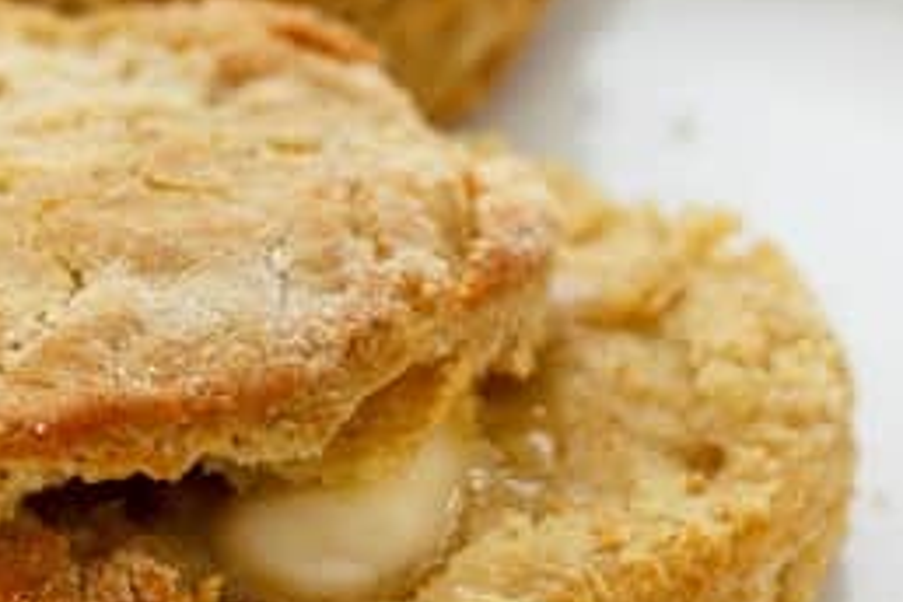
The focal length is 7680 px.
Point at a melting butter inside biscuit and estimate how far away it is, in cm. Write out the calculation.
Location: (344, 530)
Edges: (225, 579), (463, 484)
Apparent size = √((463 - 225)² + (579 - 484)²) = 256 px
True size ≈ 1.5 cm
Distance = focal length × true size / apparent size = 7680 × 1.5 / 256 = 45.0 cm
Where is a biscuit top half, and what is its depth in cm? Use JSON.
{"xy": [40, 257], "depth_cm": 44.3}
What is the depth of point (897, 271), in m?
0.498
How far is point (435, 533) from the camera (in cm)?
44.3
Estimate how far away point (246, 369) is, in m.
0.431
